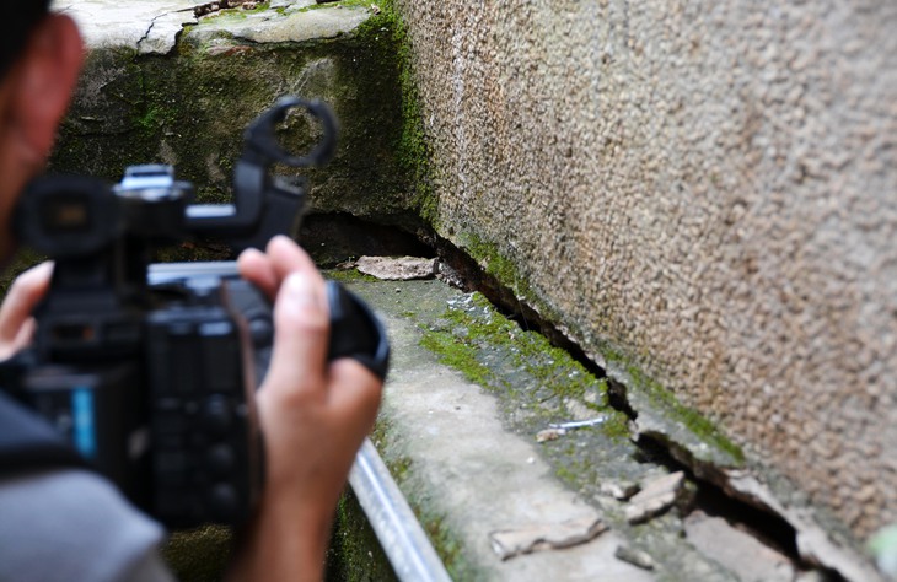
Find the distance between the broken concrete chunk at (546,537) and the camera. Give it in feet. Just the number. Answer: 6.8
